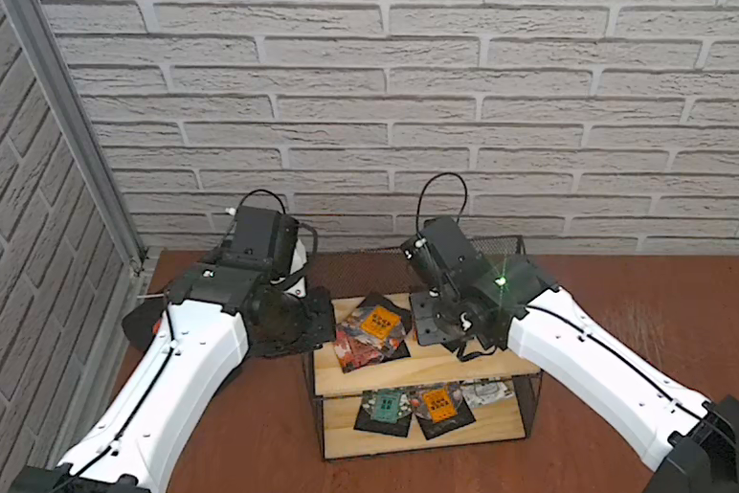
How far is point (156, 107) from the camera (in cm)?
104.3
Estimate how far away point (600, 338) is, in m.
0.611
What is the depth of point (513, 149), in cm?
110.3
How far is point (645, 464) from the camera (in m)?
0.590
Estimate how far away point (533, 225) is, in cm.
122.1
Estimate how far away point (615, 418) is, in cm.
59.4
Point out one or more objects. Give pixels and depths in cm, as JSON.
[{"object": "orange tea bag lower shelf", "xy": [439, 409], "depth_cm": 100.3}, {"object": "black wire wooden shelf", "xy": [375, 390], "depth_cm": 86.3}, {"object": "silver tea bag lower shelf", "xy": [481, 392], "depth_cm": 102.6}]
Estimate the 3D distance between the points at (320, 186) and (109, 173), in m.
0.335
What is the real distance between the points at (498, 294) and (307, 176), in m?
0.607
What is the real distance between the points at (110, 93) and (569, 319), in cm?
79.5
